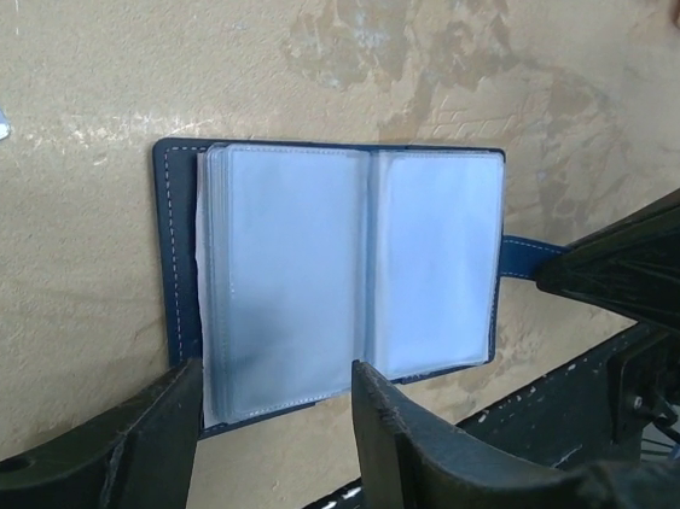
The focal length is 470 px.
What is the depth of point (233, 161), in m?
0.15
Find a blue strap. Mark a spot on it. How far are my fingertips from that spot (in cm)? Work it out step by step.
Where the fingertips would meet: at (275, 371), depth ≈ 14.8 cm
Blue strap: at (523, 256), depth ≈ 23.2 cm
Ahead = object depth - fingertip depth = 23.2 - 14.8 = 8.4 cm
Right of the fingertips ≈ 11.8 cm
Down from the fingertips ≈ -4.3 cm
Total distance = √(ahead² + right² + down²) = √(8.4² + 11.8² + (-4.3)²) = 15.1 cm
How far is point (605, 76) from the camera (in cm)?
27.1
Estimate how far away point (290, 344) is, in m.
0.17
